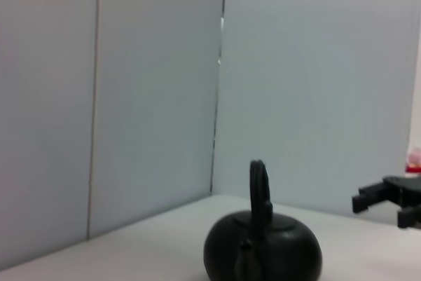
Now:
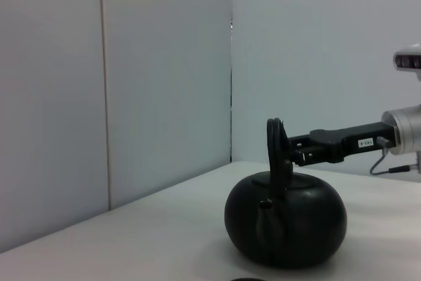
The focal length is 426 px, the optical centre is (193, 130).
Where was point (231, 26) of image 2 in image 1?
[219, 60]
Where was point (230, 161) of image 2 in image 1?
[210, 193]
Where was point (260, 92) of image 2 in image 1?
[244, 127]
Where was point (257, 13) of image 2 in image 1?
[244, 51]
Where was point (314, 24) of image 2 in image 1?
[298, 66]
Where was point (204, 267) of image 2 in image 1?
out of view
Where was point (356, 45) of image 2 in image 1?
[337, 89]
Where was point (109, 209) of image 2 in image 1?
[88, 237]
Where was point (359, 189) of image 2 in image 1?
[335, 229]
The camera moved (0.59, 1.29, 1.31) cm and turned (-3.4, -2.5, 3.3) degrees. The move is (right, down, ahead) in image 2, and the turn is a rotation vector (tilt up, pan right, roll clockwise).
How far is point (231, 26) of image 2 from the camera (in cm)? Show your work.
Match in image 1: (219, 60)
Lens distortion: small
Without the rotation = (219, 60) rotated by (3.4, 2.5, -3.3) degrees = (233, 32)
Shift in y = 32 - 26 = 6 px, too small to triangulate
Depth ≈ 92.9 cm
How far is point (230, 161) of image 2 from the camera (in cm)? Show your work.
Match in image 1: (210, 193)
Lens distortion: small
Without the rotation = (210, 193) rotated by (3.4, 2.5, -3.3) degrees = (231, 166)
Shift in y = 166 - 161 = 5 px, too small to triangulate
Depth ≈ 98.8 cm
